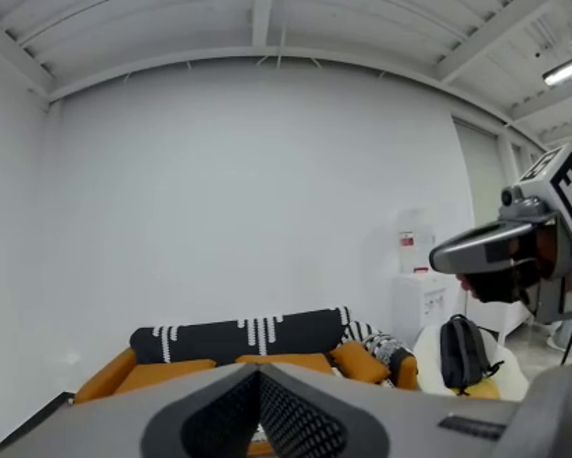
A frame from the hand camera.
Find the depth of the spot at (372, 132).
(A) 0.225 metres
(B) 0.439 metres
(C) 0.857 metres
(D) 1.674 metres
D
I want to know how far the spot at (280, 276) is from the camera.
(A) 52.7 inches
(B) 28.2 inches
A
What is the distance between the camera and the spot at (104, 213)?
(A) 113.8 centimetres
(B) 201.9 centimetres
A
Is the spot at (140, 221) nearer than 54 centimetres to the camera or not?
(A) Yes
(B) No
B
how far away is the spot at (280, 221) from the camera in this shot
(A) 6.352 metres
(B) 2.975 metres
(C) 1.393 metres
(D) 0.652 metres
C
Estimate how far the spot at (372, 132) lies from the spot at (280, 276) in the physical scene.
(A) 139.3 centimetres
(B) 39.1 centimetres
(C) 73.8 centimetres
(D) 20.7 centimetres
A
